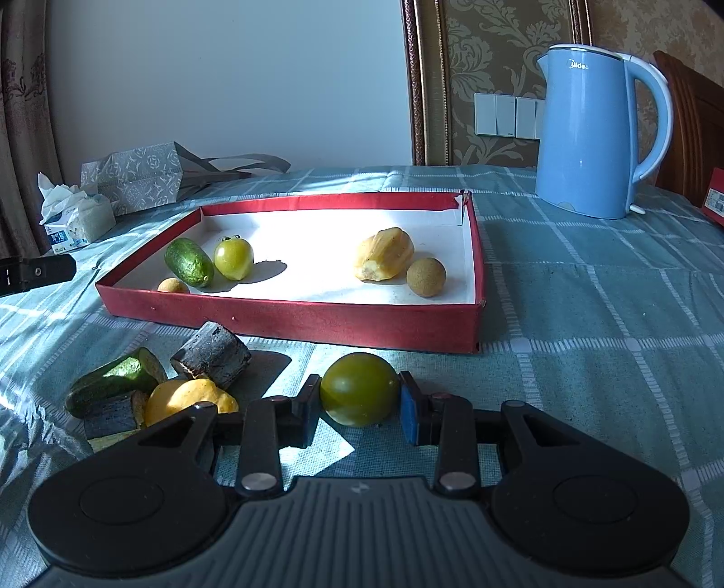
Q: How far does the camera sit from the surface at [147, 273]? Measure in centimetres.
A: 29.9 centimetres.
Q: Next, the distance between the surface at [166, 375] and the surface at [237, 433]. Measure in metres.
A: 0.134 metres.
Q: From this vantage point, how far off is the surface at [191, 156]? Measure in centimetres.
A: 54.9 centimetres.
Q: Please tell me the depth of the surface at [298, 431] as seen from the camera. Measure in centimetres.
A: 9.2 centimetres.
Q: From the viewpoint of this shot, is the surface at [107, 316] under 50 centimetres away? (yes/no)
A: Yes.
